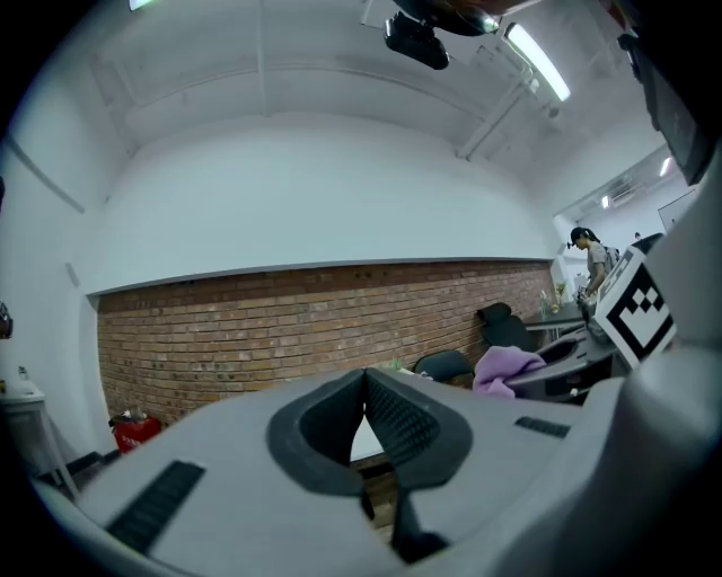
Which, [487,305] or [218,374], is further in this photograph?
[487,305]

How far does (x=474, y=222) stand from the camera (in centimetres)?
131.2

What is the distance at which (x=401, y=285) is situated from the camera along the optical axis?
1.131m

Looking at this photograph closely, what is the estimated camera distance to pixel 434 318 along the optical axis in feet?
3.710

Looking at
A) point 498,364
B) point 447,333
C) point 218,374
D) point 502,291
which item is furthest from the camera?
point 502,291

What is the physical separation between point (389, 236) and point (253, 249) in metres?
0.807

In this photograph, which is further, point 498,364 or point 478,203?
point 478,203

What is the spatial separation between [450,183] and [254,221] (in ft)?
5.557

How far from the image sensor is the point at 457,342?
1.126m

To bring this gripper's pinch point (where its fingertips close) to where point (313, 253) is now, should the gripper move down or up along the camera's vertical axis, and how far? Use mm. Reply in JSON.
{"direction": "up", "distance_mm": 238}

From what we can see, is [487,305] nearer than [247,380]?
No

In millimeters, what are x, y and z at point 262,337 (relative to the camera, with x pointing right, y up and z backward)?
(-561, -288, -856)

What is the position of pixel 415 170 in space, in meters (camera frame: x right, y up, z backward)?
(0.479, 1.031, -1.292)

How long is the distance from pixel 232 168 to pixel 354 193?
923 millimetres

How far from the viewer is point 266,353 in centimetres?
84.0

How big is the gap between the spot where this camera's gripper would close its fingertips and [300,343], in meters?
0.905

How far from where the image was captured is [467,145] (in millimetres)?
1490

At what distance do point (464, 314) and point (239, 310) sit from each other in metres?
1.552

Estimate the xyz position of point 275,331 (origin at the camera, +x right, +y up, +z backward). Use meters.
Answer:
(-0.485, -0.257, -0.882)

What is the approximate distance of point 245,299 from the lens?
88.2 centimetres

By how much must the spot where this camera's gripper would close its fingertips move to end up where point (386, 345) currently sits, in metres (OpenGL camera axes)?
(0.145, -0.310, -0.897)

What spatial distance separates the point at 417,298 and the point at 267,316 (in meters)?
0.964

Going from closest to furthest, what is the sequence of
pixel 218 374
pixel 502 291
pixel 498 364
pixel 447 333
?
1. pixel 498 364
2. pixel 218 374
3. pixel 447 333
4. pixel 502 291

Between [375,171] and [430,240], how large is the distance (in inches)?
26.98

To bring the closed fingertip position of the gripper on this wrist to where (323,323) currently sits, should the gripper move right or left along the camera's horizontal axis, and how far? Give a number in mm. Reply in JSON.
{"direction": "left", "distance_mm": 231}

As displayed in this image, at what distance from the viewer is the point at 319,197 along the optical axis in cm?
98.9

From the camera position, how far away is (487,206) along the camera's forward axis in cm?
145.9
